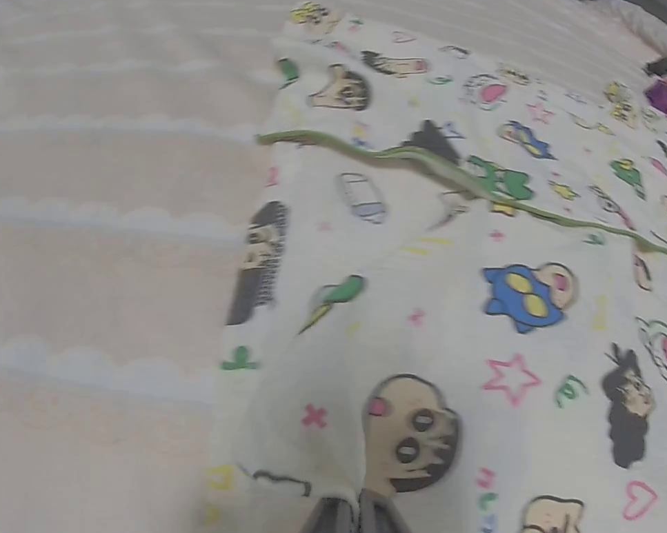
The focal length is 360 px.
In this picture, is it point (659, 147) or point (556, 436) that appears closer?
point (556, 436)

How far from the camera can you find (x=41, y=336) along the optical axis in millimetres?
127

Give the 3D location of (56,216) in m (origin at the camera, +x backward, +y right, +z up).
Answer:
(-0.162, -0.144, 0.029)

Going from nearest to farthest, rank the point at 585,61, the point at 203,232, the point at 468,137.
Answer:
the point at 203,232 → the point at 468,137 → the point at 585,61

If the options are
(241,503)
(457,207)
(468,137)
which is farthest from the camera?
(468,137)

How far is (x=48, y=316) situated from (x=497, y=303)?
204 millimetres

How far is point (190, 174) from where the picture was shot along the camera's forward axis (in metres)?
0.188

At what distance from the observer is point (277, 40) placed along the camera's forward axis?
250mm

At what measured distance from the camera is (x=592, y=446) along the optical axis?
0.126m

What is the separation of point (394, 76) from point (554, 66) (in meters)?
0.293

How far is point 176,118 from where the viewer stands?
214mm

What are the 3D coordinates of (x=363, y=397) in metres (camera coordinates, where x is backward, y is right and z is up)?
(-0.120, 0.010, -0.046)

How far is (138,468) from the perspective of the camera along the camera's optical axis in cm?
10.7

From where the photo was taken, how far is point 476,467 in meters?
0.116

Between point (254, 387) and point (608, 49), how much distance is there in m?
0.925

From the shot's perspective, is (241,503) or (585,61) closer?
(241,503)

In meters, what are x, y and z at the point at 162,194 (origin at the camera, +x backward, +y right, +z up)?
(-0.178, -0.089, 0.039)

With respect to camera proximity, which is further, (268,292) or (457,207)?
(457,207)

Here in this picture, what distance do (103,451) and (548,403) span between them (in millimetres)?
182

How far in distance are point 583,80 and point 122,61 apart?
0.532m

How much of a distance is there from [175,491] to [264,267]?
3.85 inches

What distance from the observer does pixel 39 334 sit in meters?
0.127

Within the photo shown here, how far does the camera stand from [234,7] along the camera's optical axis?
1.086ft
